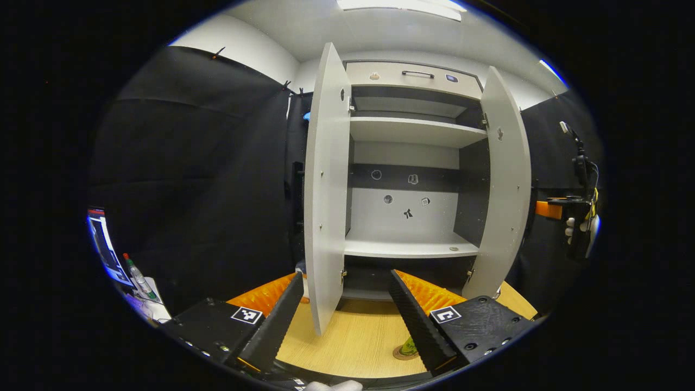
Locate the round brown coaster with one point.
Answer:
(399,355)

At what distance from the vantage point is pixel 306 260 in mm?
243

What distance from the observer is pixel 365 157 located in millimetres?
711

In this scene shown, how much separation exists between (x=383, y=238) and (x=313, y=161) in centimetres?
48.5

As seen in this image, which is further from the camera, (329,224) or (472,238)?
(472,238)

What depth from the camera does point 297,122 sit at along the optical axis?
3.426ft

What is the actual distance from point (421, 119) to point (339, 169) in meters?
0.543

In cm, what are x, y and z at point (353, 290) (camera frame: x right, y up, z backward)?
(2.3, -36.8, -52.8)

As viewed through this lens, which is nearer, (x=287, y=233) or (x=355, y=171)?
(x=355, y=171)

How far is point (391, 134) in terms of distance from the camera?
1.892 feet

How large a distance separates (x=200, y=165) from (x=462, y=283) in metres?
1.168

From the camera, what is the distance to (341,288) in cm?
47.9

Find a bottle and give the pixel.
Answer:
[136,274]

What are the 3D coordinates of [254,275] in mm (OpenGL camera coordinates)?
(-543, -517, -823)

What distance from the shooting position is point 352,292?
0.514m

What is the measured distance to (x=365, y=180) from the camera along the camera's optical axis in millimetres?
717

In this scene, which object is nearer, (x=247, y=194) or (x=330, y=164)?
(x=330, y=164)

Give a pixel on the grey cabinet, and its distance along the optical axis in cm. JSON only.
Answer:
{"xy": [406, 73], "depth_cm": 39.8}

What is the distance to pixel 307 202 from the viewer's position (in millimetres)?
238

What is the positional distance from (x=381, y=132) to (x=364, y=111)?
8.32 inches
